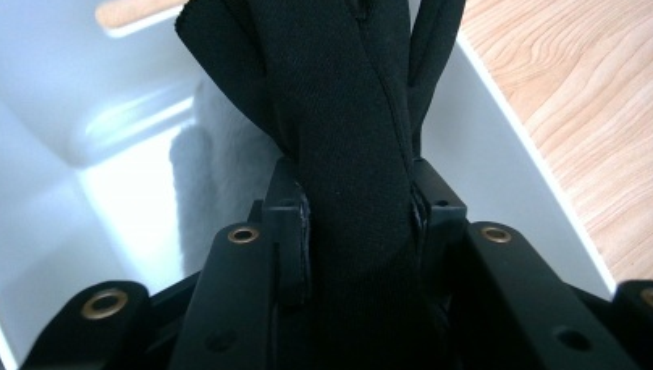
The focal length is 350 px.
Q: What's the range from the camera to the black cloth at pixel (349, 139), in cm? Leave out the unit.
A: 8.6
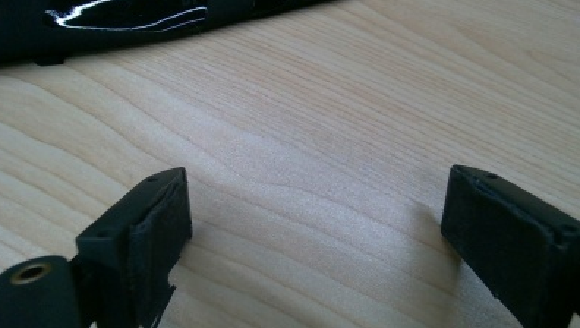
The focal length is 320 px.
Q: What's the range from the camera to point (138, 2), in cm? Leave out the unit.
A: 13.8
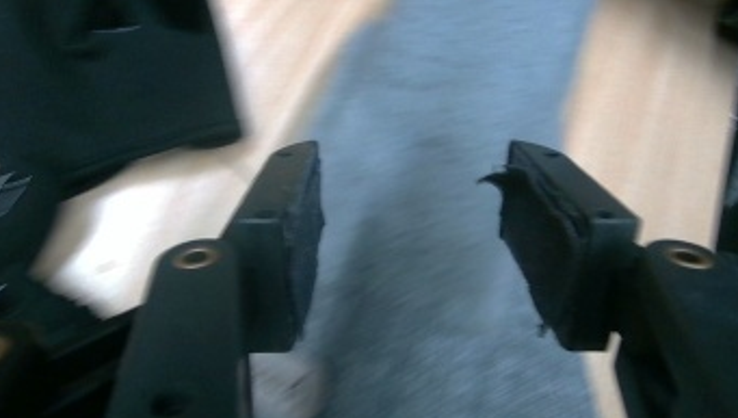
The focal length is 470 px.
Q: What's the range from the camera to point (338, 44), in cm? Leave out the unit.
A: 22.3
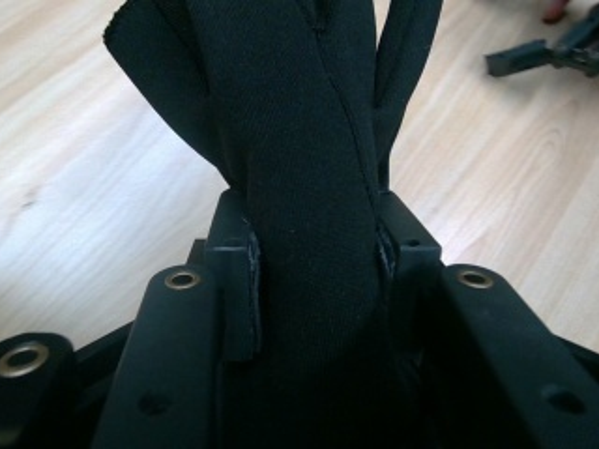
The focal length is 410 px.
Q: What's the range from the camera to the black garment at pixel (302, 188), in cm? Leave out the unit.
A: 8.6
